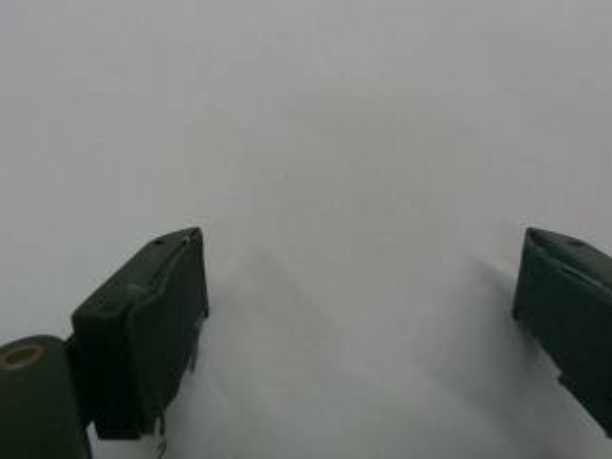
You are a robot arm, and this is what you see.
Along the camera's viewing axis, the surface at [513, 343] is 9.8 cm out.
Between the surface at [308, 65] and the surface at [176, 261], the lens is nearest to the surface at [176, 261].
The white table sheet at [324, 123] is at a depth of 13.7 cm.
